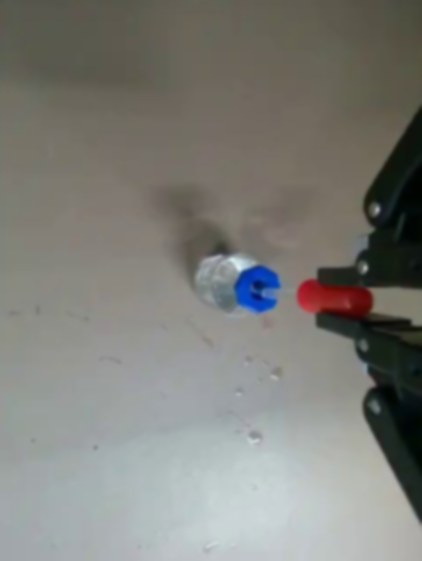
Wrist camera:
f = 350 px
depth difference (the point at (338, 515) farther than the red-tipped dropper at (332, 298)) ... 279 mm
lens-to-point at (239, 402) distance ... 377 mm
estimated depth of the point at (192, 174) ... 354 mm
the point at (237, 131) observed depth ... 368 mm
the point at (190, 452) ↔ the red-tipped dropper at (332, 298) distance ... 291 mm
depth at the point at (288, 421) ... 395 mm
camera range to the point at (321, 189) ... 400 mm
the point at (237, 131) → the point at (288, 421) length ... 329 mm
